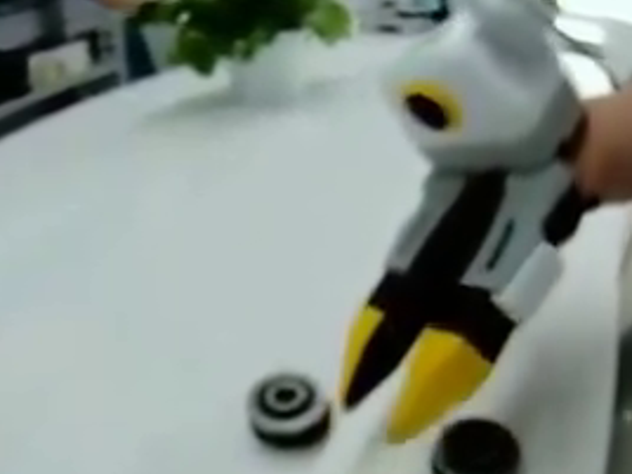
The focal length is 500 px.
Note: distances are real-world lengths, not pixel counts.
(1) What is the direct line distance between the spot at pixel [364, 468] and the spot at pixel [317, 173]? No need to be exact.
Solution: 0.38 meters
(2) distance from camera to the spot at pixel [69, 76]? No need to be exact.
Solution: Maybe 2.25 meters.
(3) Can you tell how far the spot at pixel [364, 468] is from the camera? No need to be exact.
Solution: Roughly 0.22 meters from the viewpoint.
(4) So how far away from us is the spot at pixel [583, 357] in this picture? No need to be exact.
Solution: Close to 0.28 meters.
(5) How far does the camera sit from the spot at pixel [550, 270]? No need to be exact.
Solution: The spot at pixel [550, 270] sits about 0.18 meters away.
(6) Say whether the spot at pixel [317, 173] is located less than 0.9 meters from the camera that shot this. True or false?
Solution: True
